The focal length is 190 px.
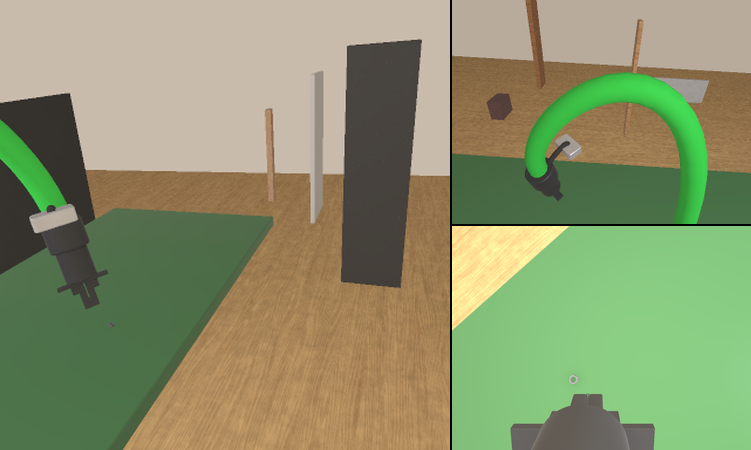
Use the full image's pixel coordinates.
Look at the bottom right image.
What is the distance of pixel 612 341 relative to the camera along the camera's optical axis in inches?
8.81

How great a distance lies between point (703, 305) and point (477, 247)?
1.608 metres

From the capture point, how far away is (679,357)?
8.43 inches

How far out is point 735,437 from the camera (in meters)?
0.198

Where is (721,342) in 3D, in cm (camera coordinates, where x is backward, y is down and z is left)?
(-21.2, 0.5, -13.4)

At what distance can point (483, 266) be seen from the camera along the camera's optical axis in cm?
130.7

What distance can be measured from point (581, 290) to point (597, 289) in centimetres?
1.9

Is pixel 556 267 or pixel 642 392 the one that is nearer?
pixel 642 392

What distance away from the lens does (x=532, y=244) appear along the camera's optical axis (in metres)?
1.290

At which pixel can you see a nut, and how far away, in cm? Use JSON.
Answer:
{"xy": [570, 379], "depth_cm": 22.0}

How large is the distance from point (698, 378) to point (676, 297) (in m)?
0.095

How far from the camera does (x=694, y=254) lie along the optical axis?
22.7cm

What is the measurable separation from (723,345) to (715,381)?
0.041 meters

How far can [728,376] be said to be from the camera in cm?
20.6

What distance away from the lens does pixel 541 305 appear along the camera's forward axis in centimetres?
23.8

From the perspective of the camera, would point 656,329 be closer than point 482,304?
Yes

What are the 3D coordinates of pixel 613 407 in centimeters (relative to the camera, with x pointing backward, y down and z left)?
(-21.4, 7.9, -1.4)

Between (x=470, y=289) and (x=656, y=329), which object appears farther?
(x=470, y=289)
